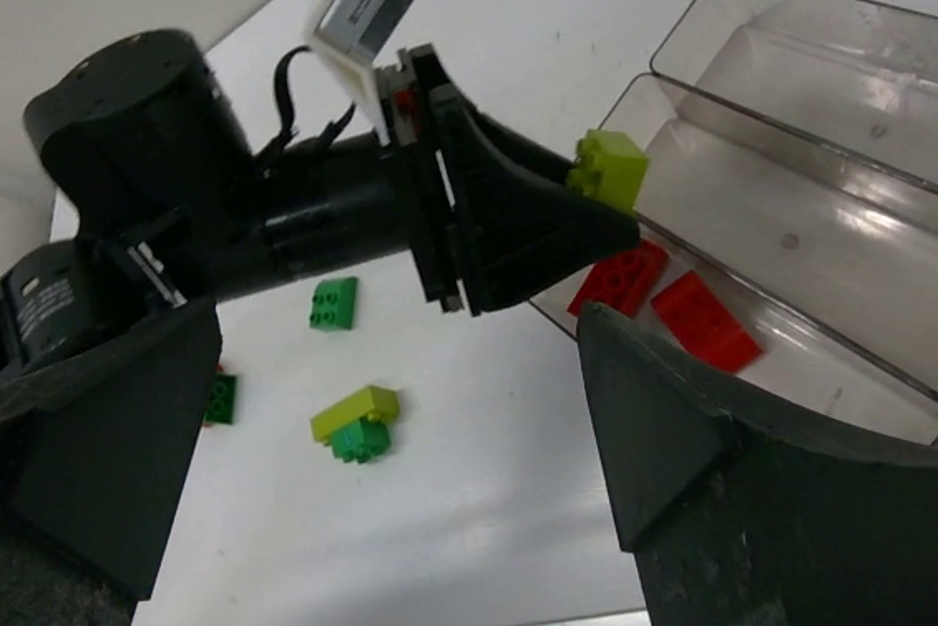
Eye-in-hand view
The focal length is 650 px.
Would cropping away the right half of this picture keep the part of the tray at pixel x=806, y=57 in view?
No.

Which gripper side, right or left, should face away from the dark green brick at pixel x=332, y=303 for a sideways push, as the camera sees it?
Right.

